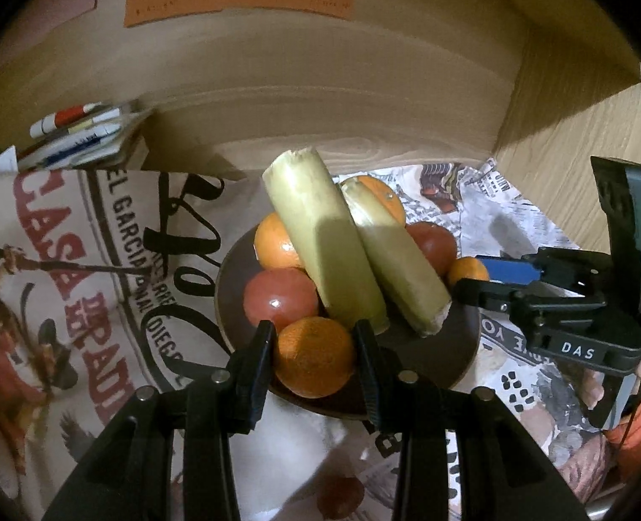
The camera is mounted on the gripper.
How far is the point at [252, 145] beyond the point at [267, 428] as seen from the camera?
The distance from the camera to the point at [252, 145] exceeds that to the point at [267, 428] by 11.5 cm.
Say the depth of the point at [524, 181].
The point at [524, 181] sits 31.6 cm from the camera.
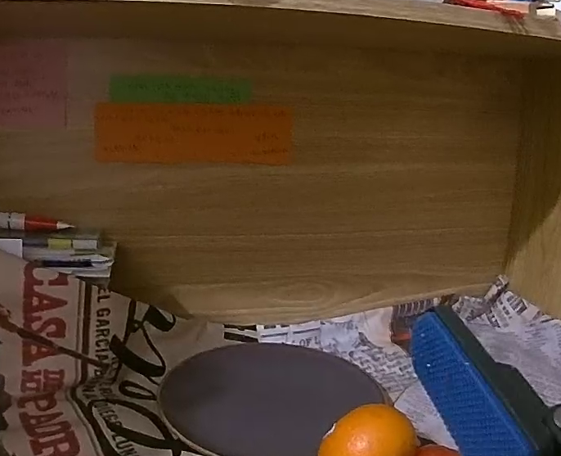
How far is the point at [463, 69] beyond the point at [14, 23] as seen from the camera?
The distance from the camera to the point at [463, 69] exceeds that to the point at [14, 23] by 22.1 cm.
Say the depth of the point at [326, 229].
The point at [326, 229] sits 57.0 cm from the camera.
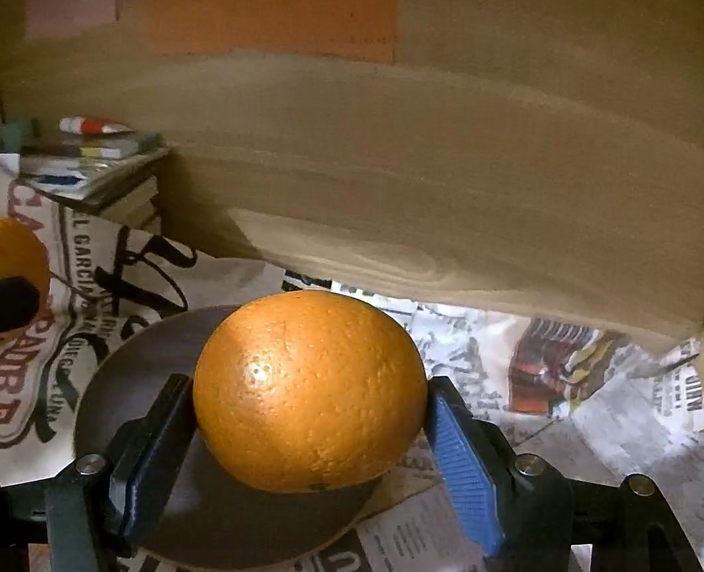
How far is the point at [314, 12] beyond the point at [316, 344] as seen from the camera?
The distance from the camera to the point at [314, 12] exceeds that to the point at [316, 344] by 14.0 cm.
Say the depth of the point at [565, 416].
The point at [565, 416] sits 27.5 cm from the camera.
